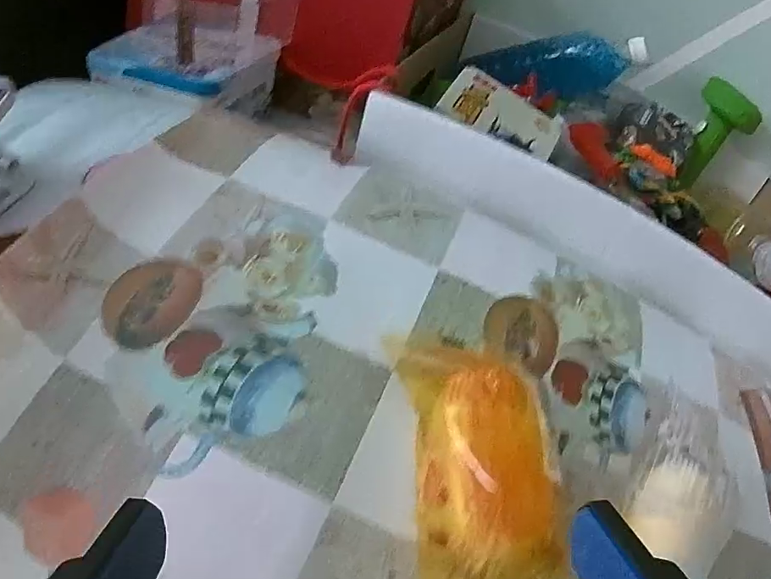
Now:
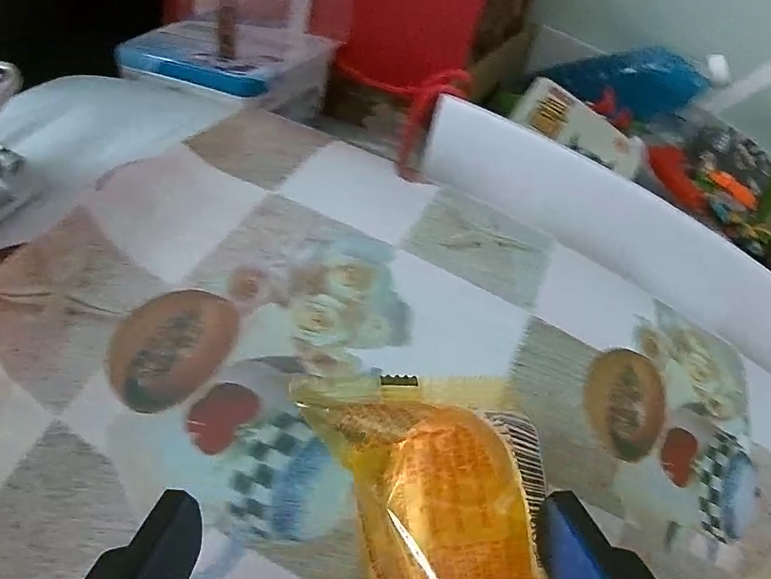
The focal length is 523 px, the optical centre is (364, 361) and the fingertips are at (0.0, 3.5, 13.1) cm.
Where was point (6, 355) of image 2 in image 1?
[21, 313]
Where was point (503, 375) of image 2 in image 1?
[413, 315]
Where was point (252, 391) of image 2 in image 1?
[215, 331]
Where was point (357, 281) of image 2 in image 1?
[296, 246]
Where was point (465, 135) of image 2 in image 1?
[391, 124]
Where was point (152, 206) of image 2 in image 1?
[130, 194]
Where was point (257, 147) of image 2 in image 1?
[214, 140]
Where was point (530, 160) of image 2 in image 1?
[447, 143]
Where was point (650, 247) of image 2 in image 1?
[557, 213]
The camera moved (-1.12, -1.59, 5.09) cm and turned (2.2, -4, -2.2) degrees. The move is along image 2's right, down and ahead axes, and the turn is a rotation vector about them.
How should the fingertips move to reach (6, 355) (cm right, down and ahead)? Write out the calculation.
Same point in image 1: (21, 313)
Lens distortion: too large to triangulate
Depth by eye ≈ 14.3 cm
Right of the camera ≈ -11.8 cm
Down from the camera ≈ -0.2 cm
From the fingertips = (right, down, depth) - fingertips = (-11.8, -0.2, 14.3) - (0.0, 3.5, 13.1) = (-11.8, -3.7, 1.2) cm
Between the fingers? no
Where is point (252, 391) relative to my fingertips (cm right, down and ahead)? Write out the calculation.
Same point in image 1: (215, 331)
Lens distortion: small
Without the rotation = (215, 331) rotated by (-2.2, 4, 2.2) degrees = (255, 347)
Shift in y = 347 - 391 = -44 px
Pixels from centre = 347 - 361 = -14 px
Depth = (focal length · move down - pixels from centre · move ahead) / shift = (523 · (-1.59) - (-14) · 5.09) / (-44) = (-831.57 - (-71.26)) / (-44) = -760.31 / (-44) = 17.3 cm
Right of the camera = (x - centre x) · depth / focal length = (252 - 364) · 17.3 / 523 = -3.7 cm
Down from the camera = (y - centre y) · depth / focal length = (391 - 361) · 17.3 / 523 = 1.0 cm
From the fingertips = (right, down, depth) - fingertips = (-3.7, 1.0, 17.3) - (0.0, 3.5, 13.1) = (-3.7, -2.5, 4.2) cm
Between the fingers? no
